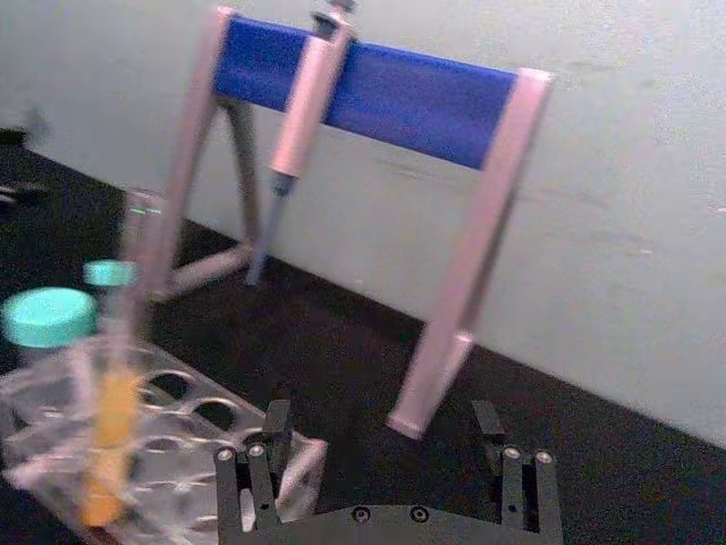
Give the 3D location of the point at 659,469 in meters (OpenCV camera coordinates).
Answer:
(0.251, 0.165, 0.371)

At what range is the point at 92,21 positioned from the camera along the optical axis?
1.999ft

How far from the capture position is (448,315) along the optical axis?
32.8 centimetres

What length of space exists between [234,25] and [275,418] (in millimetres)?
364

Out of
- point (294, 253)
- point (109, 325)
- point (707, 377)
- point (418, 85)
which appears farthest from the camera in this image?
point (294, 253)

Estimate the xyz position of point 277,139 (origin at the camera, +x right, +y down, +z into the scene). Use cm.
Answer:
(-10.0, -16.1, 53.7)

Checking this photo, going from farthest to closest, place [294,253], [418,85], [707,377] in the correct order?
[294,253], [707,377], [418,85]

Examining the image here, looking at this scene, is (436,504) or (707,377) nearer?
(436,504)

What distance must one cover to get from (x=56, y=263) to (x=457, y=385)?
16.99 inches

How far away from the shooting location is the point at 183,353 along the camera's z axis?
389 millimetres

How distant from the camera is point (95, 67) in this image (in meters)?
0.637

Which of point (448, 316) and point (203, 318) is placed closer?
point (448, 316)

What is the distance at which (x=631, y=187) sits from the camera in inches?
15.06

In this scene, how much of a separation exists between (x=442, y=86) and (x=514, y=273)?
0.212 metres

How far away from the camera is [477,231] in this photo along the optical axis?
12.29 inches

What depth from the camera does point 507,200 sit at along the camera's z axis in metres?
0.320

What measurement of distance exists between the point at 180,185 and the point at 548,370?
0.412 meters

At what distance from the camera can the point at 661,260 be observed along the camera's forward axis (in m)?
0.389

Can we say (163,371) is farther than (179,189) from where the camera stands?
No

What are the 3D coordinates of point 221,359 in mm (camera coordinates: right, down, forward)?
(-122, 76, 392)

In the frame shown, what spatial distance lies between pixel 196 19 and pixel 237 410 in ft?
1.621

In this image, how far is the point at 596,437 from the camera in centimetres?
39.1

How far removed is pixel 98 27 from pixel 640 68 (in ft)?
2.171
